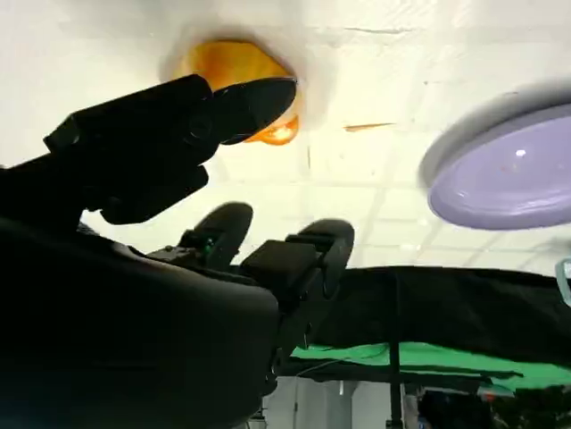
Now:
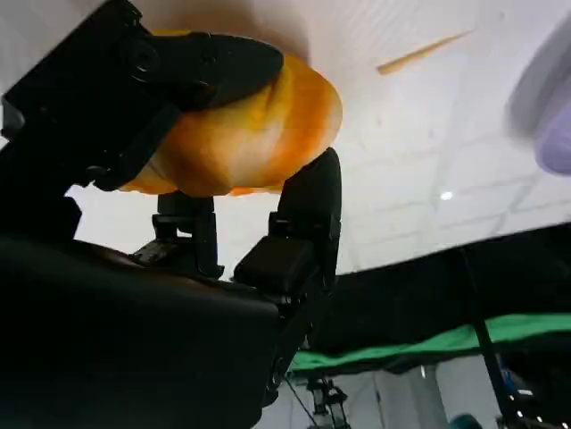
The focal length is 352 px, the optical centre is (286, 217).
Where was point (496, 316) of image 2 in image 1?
[409, 341]
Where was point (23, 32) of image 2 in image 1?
[165, 60]
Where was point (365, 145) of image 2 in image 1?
[330, 169]
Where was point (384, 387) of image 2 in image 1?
[303, 399]
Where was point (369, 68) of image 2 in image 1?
[338, 125]
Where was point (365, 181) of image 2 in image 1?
[326, 194]
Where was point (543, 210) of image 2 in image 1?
[448, 252]
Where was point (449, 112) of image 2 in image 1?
[384, 163]
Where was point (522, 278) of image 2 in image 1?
[436, 314]
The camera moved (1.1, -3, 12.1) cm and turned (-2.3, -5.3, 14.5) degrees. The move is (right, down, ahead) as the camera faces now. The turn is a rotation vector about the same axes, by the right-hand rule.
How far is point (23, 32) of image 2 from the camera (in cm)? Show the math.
Same point in image 1: (165, 60)
Lens distortion: small
With the camera's turn undone = (165, 60) rotated by (2.3, 5.3, -14.5) degrees = (162, 79)
Disparity in x = 162 − 23 = 139 px
Pixels from centre = 162 − 286 = -124 px
Depth = (focal length × move right − pixels from centre × move ahead) / disparity = (352 × 1.1 − (-124) × 12.1) / 139 = (387.2 − (-1500.4)) / 139 = 1887.6 / 139 = 13.6 cm
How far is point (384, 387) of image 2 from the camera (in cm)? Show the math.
Same point in image 1: (303, 399)
Lens distortion: small
With the camera's turn undone = (303, 399) rotated by (2.3, 5.3, -14.5) degrees = (378, 370)
Disparity in y = 370 − 387 = -17 px
Pixels from centre = 370 − 217 = 153 px
Depth = (focal length × move down − pixels from centre × move ahead) / disparity = (352 × (-3) − 153 × 12.1) / (-17) = (-1056 − 1851.3) / (-17) = -2907.3 / (-17) = 171.0 cm
